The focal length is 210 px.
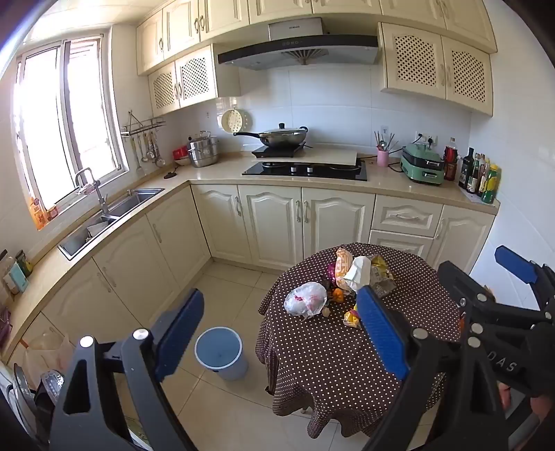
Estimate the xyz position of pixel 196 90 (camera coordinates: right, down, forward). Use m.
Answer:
(-0.626, -1.062, 1.253)

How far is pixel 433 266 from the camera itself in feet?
3.613

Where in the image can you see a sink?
(114,215)

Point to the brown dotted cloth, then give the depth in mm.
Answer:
(330, 368), 400 mm

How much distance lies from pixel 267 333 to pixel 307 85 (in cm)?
157.2

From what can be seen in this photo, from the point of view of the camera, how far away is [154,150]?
1.598 meters

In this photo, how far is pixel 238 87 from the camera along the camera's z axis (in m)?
1.436

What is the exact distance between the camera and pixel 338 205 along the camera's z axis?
1.142 meters

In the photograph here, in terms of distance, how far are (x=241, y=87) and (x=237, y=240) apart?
49.62 inches

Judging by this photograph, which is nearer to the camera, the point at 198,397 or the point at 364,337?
the point at 364,337

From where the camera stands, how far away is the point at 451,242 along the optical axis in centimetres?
97.3

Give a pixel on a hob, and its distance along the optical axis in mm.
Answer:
[305,170], 1219 mm

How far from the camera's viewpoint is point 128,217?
990 mm

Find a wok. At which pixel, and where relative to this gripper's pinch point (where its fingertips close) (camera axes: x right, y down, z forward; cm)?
[283, 136], offset (2.2, -63.5, 112.4)

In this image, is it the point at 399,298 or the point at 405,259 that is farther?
the point at 405,259

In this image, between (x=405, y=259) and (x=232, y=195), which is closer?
(x=405, y=259)

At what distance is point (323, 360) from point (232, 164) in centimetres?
149.7

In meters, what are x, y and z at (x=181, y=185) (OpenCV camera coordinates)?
(-0.679, -0.318, 1.339)

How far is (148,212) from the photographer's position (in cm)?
110.4

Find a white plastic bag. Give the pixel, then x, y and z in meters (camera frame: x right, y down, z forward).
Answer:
[305,299], at (0.067, 0.177, 0.530)

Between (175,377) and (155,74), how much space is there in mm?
2322

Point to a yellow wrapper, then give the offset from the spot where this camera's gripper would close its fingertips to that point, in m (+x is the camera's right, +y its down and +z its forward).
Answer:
[351, 317], offset (0.178, 0.180, 0.347)

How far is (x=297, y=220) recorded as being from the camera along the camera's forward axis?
50.87 inches
